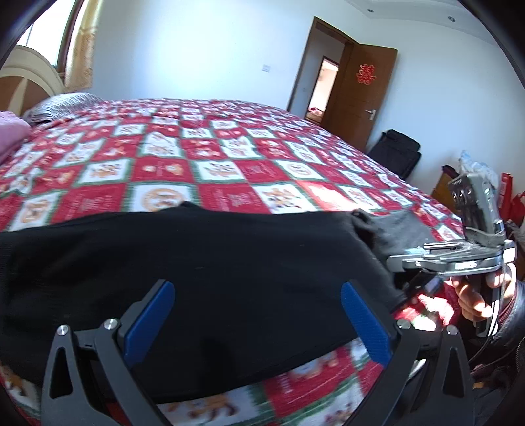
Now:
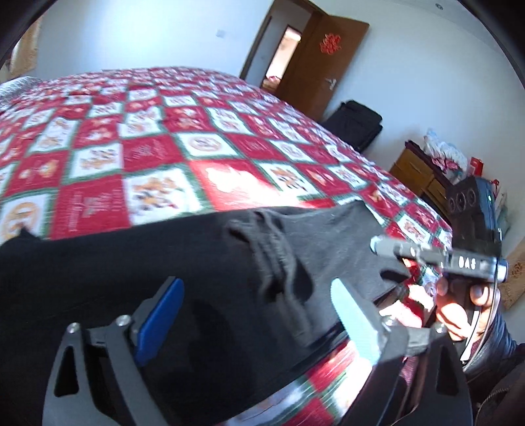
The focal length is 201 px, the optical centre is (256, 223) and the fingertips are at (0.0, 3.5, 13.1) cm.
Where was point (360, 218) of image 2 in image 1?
[412, 221]
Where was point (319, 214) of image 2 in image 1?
[387, 218]
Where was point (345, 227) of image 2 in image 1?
[403, 226]
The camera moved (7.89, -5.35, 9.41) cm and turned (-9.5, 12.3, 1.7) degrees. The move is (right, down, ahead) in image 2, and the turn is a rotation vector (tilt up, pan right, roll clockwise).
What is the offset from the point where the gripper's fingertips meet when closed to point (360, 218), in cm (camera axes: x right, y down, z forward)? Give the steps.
Same point in image 1: (412, 221)
Lens distortion: large, but it has little effect on this depth
Corrected for the turn = (412, 221) rotated by (9.5, -12.3, -1.7) degrees = (353, 186)
Parallax in y = 186 - 218 = -32 px
Pixels from centre = 186 - 223 = -37 px
Depth = (focal length * move down - pixels from centre * move ahead) / parallax = (201 * (-5.35) - (-37) * 9.41) / (-32) = (-1075.35 - (-348.17)) / (-32) = -727.18 / (-32) = 22.7 cm
Right of the camera ~ 13.1 cm
Down from the camera ~ -0.6 cm
Offset = (right, down, depth) - fingertips = (13.1, -0.6, 22.7) - (0.0, 3.5, 13.1) = (13.1, -4.1, 9.6) cm
Is that point where the fingertips would close? no
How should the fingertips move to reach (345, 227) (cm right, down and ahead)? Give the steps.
Same point in image 1: (403, 226)
Lens distortion: large, but it has little effect on this depth
Corrected for the turn = (403, 226) rotated by (9.5, -12.3, -1.7) degrees = (346, 191)
Parallax in y = 191 - 227 = -36 px
Pixels from centre = 191 - 223 = -32 px
Depth = (focal length * move down - pixels from centre * move ahead) / parallax = (201 * (-5.35) - (-32) * 9.41) / (-36) = (-1075.35 - (-301.12)) / (-36) = -774.23 / (-36) = 21.5 cm
Right of the camera ~ 10.3 cm
Down from the camera ~ 0.5 cm
Offset = (right, down, depth) - fingertips = (10.3, 0.5, 21.5) - (0.0, 3.5, 13.1) = (10.3, -3.0, 8.4) cm
Is that point where the fingertips would close? no
